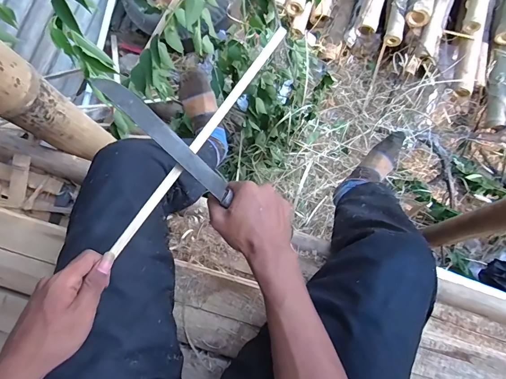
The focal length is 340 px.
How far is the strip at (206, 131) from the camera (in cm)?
40.3
